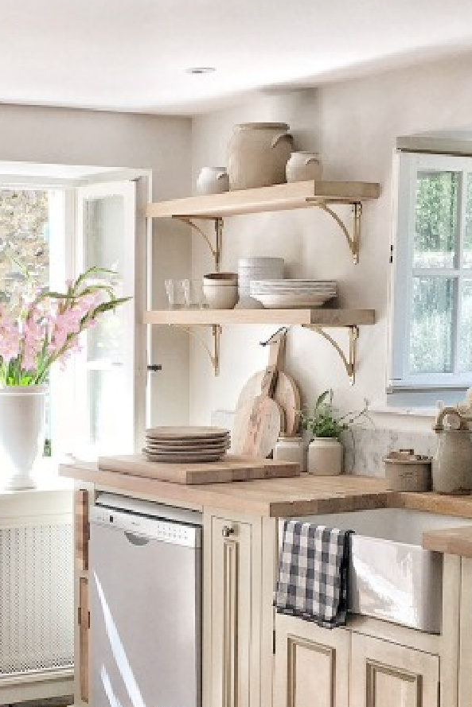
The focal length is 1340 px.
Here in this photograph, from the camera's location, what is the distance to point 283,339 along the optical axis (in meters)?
5.03

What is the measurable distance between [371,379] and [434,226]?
0.56m

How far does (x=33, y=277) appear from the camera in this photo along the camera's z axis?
585cm

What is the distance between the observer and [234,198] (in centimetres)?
481

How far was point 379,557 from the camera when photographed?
11.7 ft

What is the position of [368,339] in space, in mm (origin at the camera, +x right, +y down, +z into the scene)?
(457, -46, 4640)

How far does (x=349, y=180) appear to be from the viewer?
4.72m

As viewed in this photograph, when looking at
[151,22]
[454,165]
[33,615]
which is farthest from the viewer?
[33,615]

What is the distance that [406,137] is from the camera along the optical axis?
14.7 ft

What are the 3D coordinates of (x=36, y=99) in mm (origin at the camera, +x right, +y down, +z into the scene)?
(-750, -955, 5075)

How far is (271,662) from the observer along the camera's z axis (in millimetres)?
3984

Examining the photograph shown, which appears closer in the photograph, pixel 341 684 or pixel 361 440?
pixel 341 684

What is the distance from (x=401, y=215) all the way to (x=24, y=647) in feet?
7.60

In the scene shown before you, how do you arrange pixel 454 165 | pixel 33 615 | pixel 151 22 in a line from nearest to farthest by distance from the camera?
pixel 151 22
pixel 454 165
pixel 33 615

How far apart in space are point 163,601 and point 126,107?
2.00m

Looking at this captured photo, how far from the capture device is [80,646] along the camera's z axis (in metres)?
4.97

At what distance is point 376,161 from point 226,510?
1.32 metres

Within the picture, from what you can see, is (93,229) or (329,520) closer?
(329,520)

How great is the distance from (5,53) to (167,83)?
0.72 metres

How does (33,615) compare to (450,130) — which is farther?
(33,615)

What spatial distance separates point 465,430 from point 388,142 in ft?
3.42

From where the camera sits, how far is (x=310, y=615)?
12.3 feet

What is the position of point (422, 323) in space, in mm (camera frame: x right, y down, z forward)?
(630, -101, 4573)
